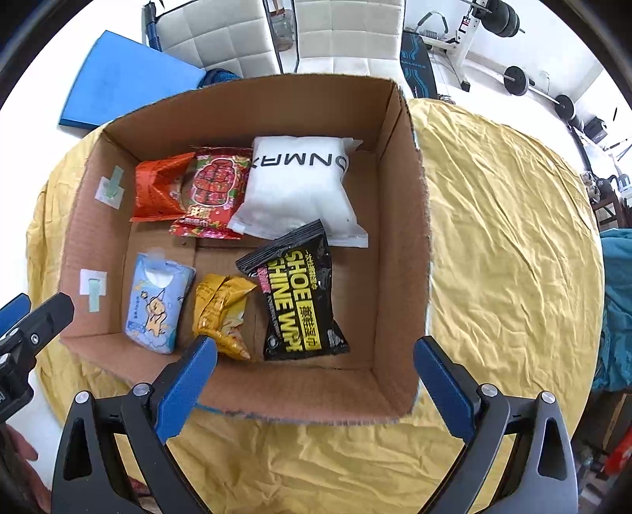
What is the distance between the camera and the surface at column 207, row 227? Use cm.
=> 23.0
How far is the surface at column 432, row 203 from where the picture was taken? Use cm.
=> 24.4
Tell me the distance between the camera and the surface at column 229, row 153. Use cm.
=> 23.7
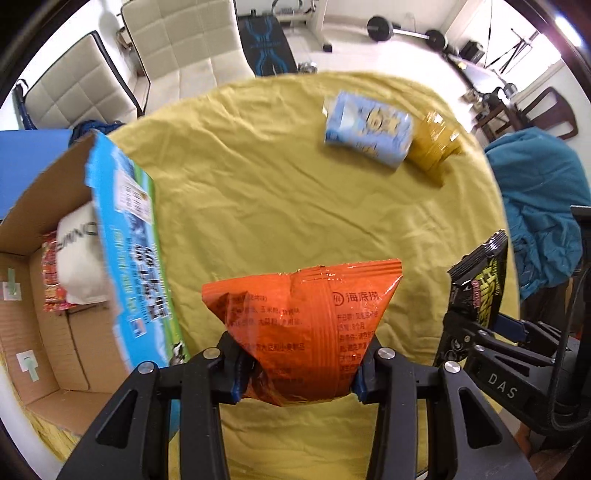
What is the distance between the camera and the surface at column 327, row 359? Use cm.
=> 7.0
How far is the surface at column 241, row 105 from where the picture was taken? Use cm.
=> 23.3
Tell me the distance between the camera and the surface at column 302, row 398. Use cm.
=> 7.4
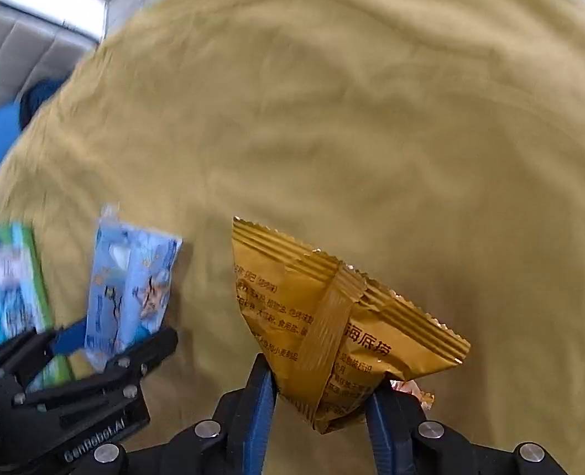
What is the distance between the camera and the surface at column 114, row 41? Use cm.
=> 22.1
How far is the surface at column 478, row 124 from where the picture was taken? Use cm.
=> 12.6
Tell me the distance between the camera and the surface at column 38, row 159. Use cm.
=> 26.0
